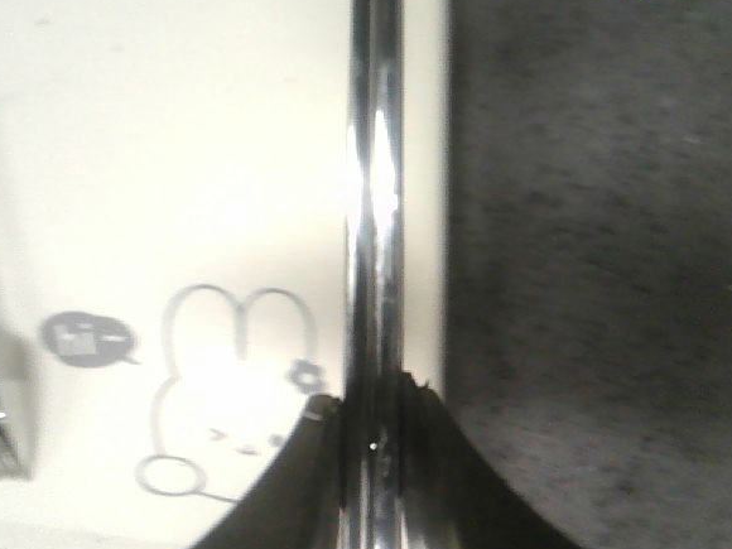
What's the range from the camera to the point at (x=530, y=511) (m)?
0.075 metres or so.
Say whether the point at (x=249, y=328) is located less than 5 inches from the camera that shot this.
No.
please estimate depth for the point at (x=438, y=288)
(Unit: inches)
I'd say 7.3 inches.
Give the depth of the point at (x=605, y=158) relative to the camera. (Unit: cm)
Around 18.0 centimetres.
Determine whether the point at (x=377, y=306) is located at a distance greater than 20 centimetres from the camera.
No.
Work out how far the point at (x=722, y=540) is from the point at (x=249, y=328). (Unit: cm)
Straight line: 15.8 centimetres.
